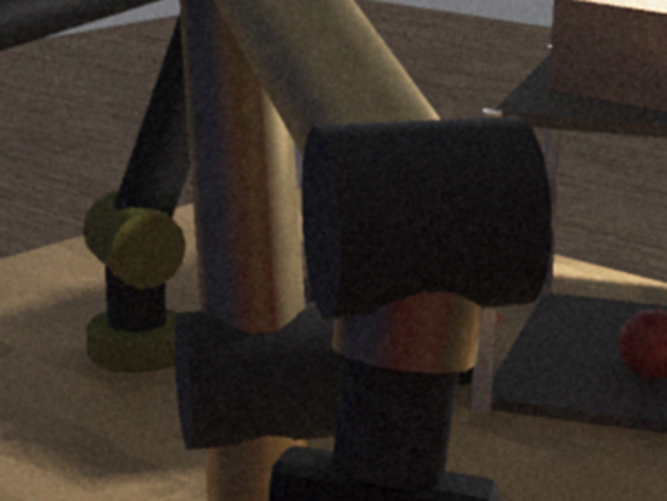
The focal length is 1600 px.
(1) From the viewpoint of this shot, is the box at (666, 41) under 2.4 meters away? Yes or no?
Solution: Yes.
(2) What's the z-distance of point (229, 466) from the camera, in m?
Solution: Looking through the camera, point (229, 466) is about 1.10 meters away.
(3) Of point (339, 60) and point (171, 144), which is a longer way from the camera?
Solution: Between point (339, 60) and point (171, 144), the one lying at greater depth is point (171, 144).
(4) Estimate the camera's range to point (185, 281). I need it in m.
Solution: From the look of it, point (185, 281) is 1.79 meters from the camera.
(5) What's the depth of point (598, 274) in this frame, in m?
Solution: From the look of it, point (598, 274) is 1.82 meters from the camera.
